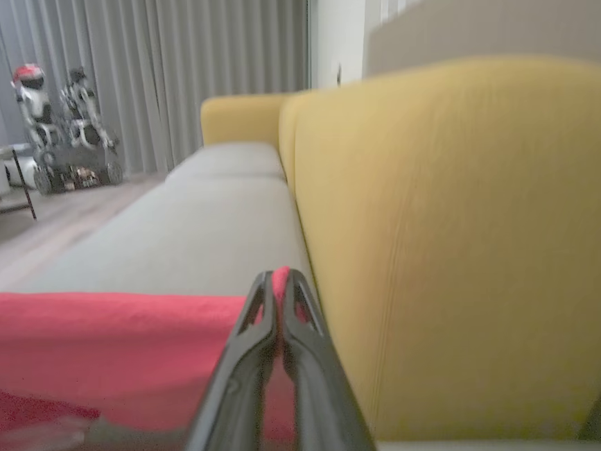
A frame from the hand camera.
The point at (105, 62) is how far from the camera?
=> 3.15 m
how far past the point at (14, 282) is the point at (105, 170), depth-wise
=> 1.64 m
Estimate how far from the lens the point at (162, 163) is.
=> 3.47 m
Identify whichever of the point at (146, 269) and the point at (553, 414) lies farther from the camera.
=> the point at (146, 269)
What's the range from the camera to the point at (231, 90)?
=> 3.32 m
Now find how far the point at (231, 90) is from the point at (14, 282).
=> 2.58 m
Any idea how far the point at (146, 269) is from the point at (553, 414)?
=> 0.63 m
